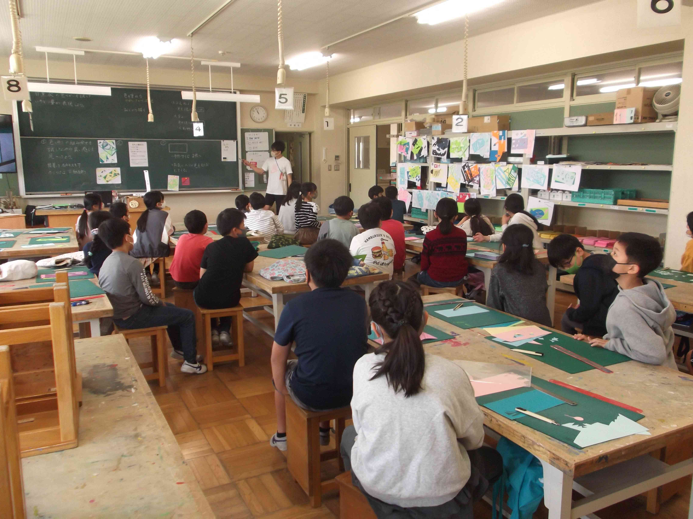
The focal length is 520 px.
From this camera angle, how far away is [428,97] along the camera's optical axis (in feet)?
24.5

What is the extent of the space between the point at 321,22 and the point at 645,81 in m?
3.13

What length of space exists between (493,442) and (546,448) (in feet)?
3.00

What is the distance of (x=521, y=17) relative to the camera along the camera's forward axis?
499cm

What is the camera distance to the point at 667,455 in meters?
2.02

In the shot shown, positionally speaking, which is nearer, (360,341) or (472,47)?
(360,341)

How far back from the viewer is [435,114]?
22.1 feet

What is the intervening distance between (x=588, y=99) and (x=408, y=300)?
4691 mm

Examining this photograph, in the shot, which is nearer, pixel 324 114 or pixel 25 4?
pixel 25 4

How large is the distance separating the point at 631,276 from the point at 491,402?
917 mm

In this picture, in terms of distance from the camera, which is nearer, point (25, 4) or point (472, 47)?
point (25, 4)

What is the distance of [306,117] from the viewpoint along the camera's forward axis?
9157 mm

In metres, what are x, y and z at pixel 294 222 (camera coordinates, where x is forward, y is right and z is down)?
(5.88, -0.59, -0.41)

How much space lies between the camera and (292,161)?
975 cm

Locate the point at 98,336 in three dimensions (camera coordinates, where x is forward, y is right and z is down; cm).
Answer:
(221, -105, 33)

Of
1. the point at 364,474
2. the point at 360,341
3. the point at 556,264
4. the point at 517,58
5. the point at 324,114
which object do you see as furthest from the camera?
the point at 324,114

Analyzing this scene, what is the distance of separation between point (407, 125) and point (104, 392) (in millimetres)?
6230

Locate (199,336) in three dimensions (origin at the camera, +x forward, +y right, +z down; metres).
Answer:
(3.79, -1.06, 0.56)

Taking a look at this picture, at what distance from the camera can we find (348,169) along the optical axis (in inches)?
371

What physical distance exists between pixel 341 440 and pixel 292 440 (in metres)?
0.34

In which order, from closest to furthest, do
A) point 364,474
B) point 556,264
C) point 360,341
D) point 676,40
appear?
point 364,474
point 360,341
point 556,264
point 676,40

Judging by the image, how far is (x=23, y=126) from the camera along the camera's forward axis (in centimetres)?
707

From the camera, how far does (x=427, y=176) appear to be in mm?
7120
